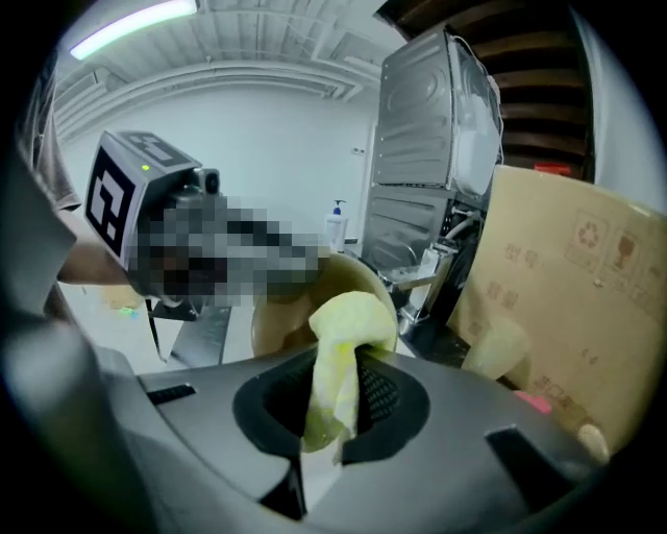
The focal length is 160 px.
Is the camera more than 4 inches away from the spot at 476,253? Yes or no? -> yes
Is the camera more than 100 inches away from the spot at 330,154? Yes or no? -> no
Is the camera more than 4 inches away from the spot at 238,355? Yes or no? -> yes
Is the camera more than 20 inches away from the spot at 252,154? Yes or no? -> yes
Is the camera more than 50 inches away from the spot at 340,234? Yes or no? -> no
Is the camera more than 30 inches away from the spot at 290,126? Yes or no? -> yes
